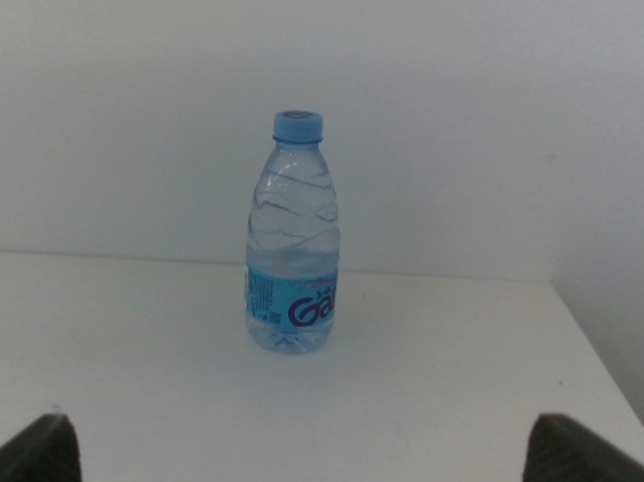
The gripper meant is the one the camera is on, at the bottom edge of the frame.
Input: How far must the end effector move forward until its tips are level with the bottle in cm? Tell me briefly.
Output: Still 36.3 centimeters.
